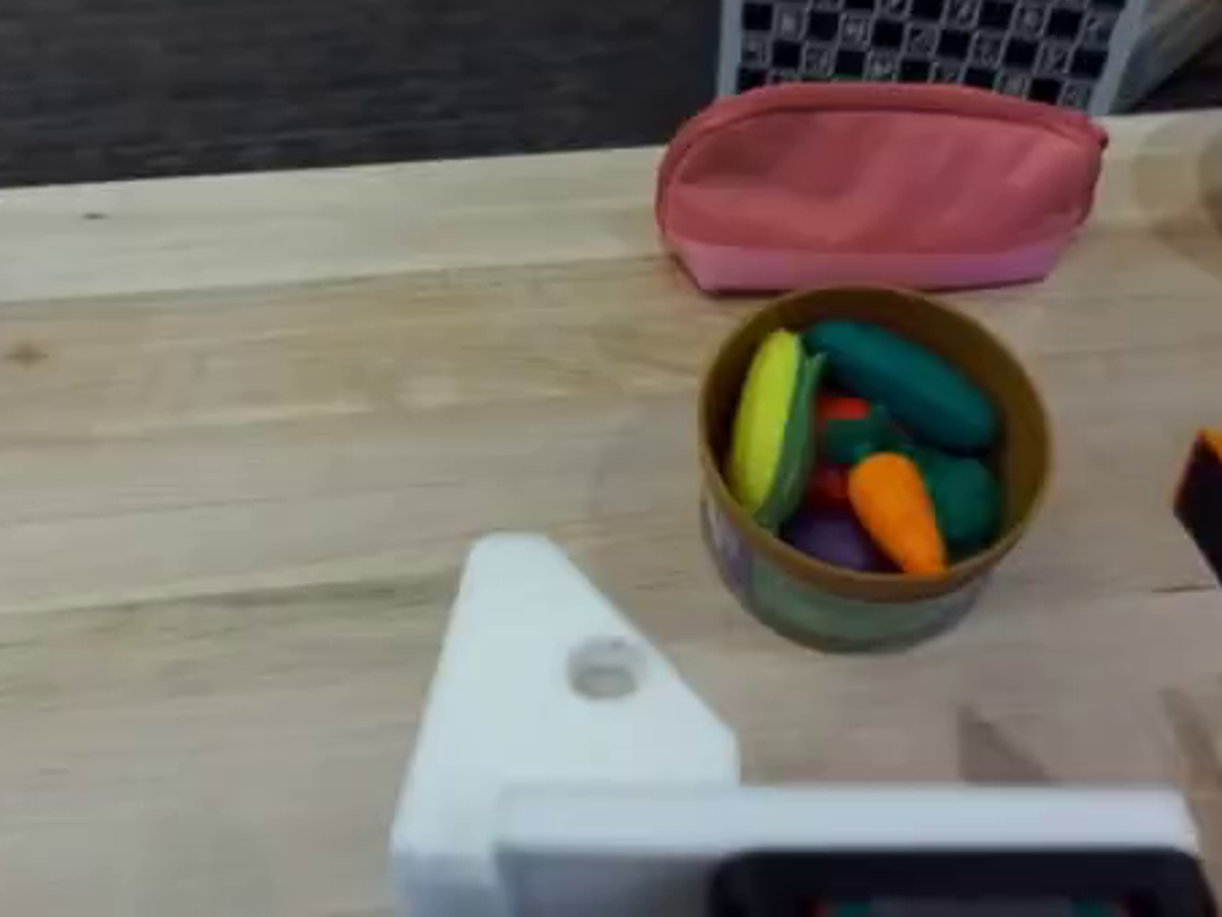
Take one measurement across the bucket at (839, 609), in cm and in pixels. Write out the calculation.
Physical size ≈ 16.2 cm
Opposite edges: (874, 288), (874, 650)
Size in pixels = 650 − 288 = 362 px
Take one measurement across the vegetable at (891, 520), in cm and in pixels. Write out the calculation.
Physical size ≈ 2.7 cm
Opposite edges: (868, 532), (929, 502)
Size in pixels = √((929 − 868)² + (532 − 502)²) = 68 px
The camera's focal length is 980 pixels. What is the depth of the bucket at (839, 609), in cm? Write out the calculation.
Depth = focal length × physical size ÷ size in pixels = 980 × 16.2 ÷ 362 = 43.9 cm
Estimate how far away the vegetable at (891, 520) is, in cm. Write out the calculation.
Depth = focal length × physical size ÷ size in pixels = 980 × 2.7 ÷ 68 = 38.9 cm
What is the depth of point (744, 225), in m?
0.52
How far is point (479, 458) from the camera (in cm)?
49.9
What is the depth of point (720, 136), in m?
0.51
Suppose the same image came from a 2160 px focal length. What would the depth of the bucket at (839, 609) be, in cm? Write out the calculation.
Depth = focal length × physical size ÷ size in pixels = 2160 × 16.2 ÷ 362 = 96.7 cm
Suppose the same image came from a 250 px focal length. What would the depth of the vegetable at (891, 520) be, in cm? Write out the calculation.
Depth = focal length × physical size ÷ size in pixels = 250 × 2.7 ÷ 68 = 9.9 cm
